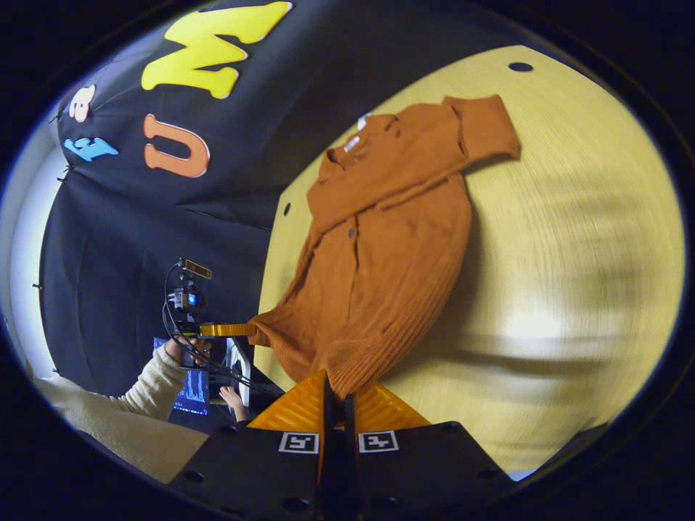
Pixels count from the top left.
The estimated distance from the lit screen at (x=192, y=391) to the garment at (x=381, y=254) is 1.209 m.
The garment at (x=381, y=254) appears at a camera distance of 0.341 m.
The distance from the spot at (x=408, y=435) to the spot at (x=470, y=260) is 0.213 m.
